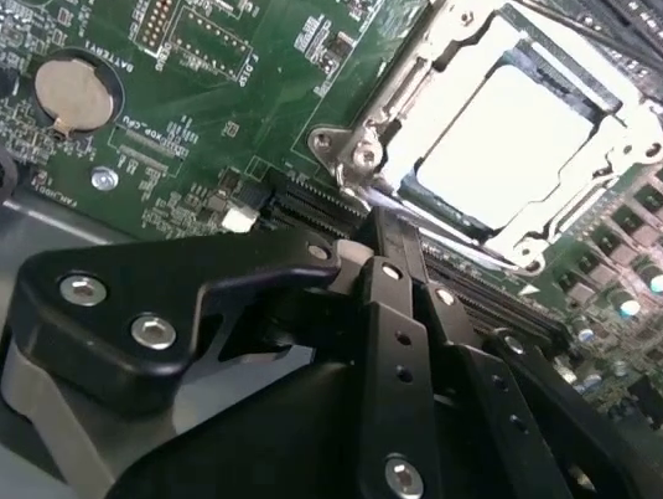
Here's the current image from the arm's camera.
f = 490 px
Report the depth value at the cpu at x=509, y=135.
~0.148 m
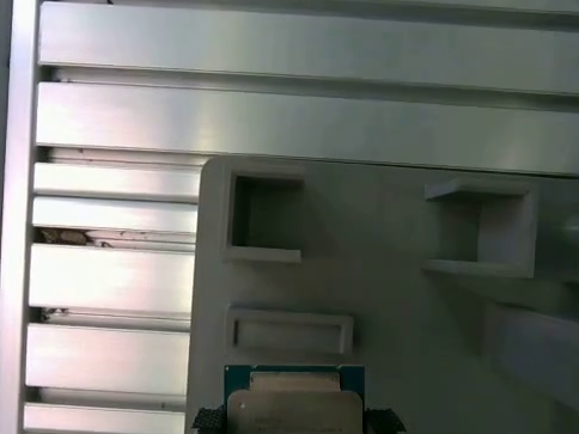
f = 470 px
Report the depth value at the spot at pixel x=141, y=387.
~0.223 m
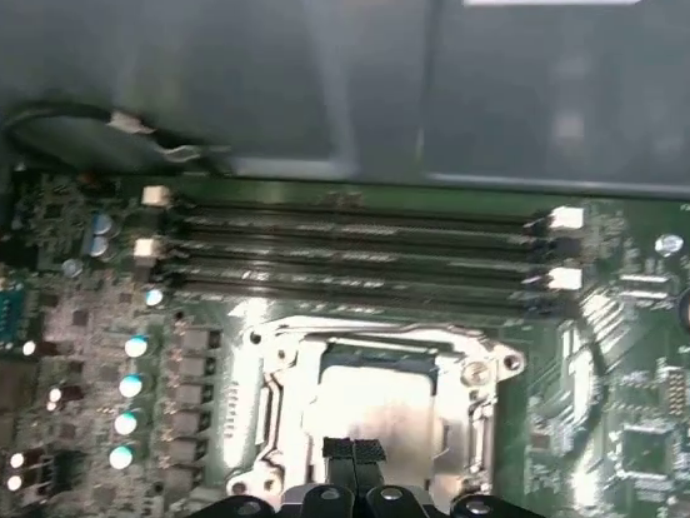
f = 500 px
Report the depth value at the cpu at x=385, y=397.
~0.175 m
